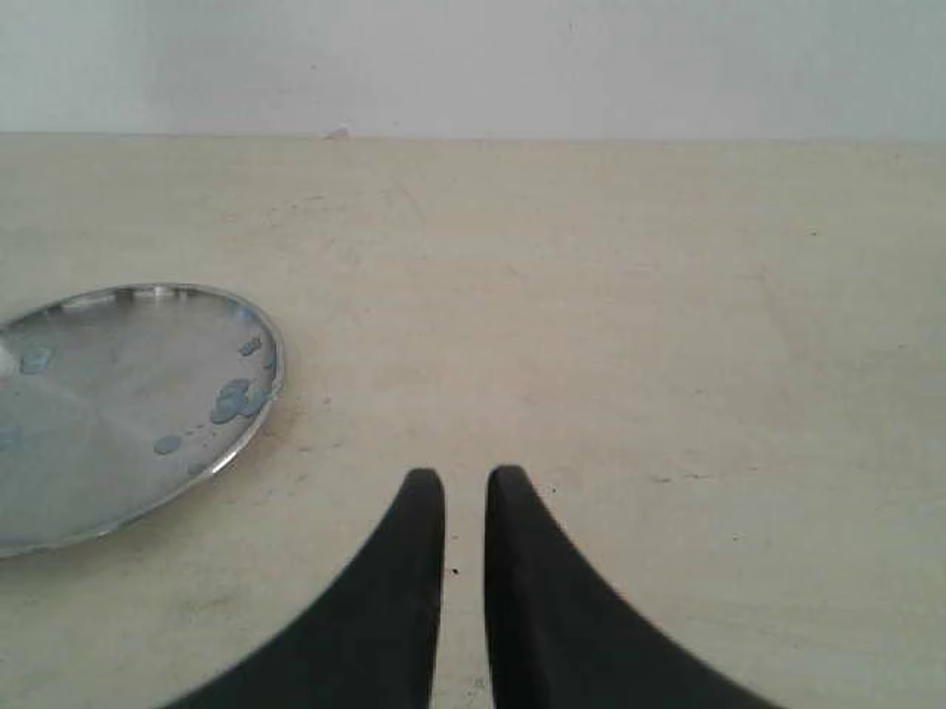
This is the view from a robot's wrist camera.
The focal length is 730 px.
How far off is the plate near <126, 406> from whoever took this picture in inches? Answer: around 15.5 inches
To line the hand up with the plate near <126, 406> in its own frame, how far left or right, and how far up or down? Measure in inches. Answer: 7.1 inches left / 4.2 inches down
